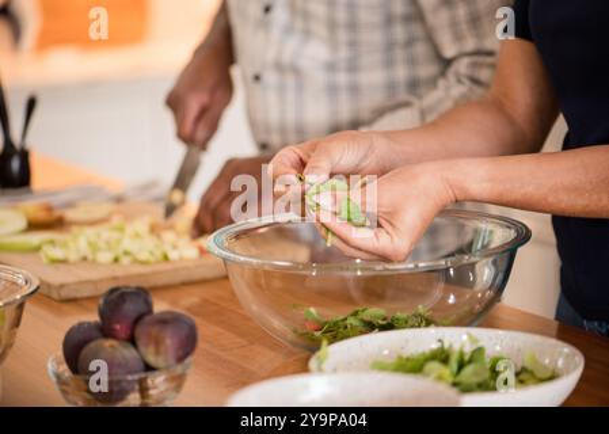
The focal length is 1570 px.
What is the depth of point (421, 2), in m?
1.897
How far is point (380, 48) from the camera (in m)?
2.018
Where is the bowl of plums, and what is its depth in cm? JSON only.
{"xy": [125, 354], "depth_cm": 123.7}
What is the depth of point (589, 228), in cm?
152.9
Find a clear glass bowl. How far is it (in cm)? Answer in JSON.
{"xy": [351, 284], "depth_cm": 138.0}
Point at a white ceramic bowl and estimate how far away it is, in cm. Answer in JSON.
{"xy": [459, 335], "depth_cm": 128.7}
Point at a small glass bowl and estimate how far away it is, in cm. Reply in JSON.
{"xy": [120, 387], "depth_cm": 123.2}
